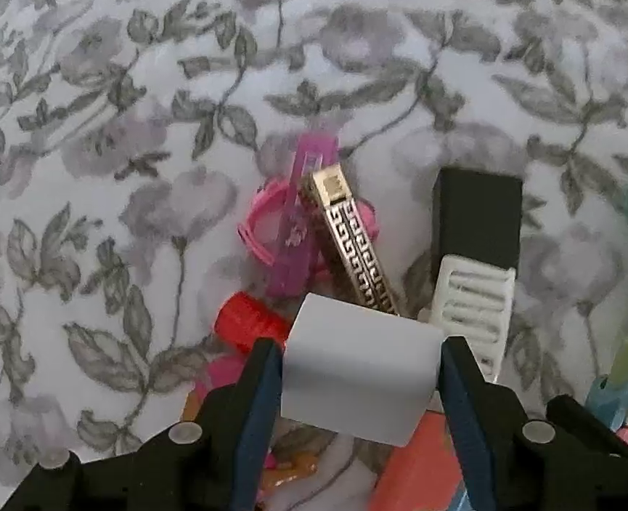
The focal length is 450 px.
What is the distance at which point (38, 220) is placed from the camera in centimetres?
24.0

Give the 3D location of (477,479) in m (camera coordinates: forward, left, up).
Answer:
(0.072, -0.029, -0.042)

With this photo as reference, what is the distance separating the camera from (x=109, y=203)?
0.24 metres

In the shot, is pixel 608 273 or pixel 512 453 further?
pixel 608 273

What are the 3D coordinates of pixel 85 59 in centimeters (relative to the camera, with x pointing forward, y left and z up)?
(28.8, 18.0, 14.7)

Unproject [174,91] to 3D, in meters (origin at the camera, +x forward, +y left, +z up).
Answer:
(0.251, 0.087, 0.098)

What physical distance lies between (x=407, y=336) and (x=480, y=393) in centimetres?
3.2

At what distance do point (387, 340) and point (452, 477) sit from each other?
91 mm

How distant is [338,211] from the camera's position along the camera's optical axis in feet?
0.58

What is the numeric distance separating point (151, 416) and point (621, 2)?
0.45m

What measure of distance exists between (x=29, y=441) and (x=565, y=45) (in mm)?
407

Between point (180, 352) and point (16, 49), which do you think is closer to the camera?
point (180, 352)

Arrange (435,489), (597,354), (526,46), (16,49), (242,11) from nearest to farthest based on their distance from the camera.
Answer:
(435,489), (597,354), (526,46), (242,11), (16,49)

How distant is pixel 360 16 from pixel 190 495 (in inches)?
11.04

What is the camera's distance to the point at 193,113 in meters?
0.25

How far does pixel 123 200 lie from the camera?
0.783 ft

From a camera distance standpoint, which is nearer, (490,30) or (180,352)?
(180,352)

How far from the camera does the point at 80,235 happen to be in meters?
0.23

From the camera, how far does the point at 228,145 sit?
24.5 centimetres

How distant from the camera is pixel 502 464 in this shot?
6.6 centimetres

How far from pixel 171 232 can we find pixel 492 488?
0.667ft

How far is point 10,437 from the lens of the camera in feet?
0.65

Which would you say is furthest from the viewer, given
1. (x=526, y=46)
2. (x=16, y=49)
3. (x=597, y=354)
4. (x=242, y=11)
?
(x=16, y=49)
